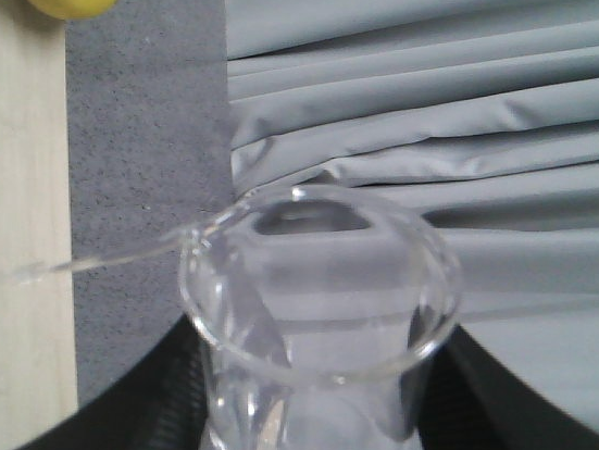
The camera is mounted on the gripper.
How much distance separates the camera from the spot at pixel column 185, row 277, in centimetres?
8.7 centimetres
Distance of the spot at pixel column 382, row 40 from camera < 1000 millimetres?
yes
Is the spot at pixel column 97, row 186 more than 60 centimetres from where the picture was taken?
no
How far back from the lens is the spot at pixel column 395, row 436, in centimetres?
9.4 centimetres
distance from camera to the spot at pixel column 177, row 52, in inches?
22.0 inches
